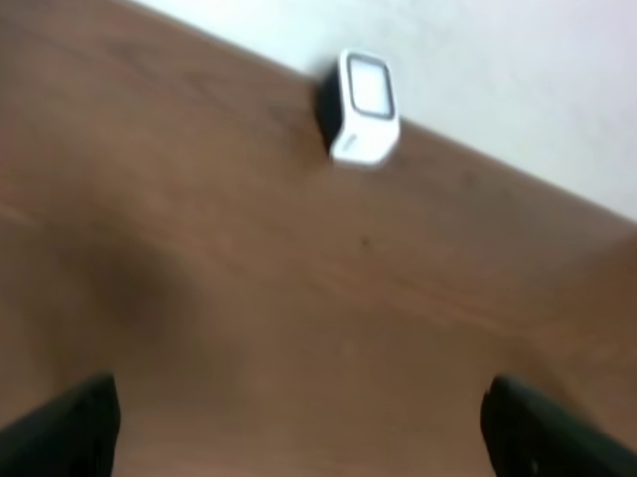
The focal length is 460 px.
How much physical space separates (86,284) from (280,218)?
211mm

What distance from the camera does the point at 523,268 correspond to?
698 millimetres

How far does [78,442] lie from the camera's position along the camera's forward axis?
78 mm

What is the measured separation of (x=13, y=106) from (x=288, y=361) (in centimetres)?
34.8

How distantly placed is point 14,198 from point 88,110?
0.410ft

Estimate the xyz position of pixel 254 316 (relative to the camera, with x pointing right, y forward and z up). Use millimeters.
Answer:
(-60, 428, -73)

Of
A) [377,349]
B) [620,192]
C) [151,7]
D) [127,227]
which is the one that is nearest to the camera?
[127,227]

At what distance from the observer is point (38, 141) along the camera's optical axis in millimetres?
404

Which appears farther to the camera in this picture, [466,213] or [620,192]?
[620,192]

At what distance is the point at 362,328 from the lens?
0.486 meters

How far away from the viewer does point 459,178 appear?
730 millimetres

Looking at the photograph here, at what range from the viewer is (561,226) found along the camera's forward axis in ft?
2.701

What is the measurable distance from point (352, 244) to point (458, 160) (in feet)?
1.041

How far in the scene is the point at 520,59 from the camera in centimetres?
65.0

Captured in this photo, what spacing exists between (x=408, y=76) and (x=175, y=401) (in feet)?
1.761

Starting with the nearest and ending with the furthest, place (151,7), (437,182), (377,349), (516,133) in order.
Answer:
(377,349) < (151,7) < (437,182) < (516,133)

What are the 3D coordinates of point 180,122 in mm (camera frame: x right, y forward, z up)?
(-153, 498, 128)

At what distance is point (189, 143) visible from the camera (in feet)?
1.613

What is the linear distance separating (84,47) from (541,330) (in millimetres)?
672

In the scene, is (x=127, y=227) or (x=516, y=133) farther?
(x=516, y=133)

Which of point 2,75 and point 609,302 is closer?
point 2,75

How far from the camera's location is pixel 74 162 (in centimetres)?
41.1

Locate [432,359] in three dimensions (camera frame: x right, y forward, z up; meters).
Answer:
(0.126, 0.515, -0.134)
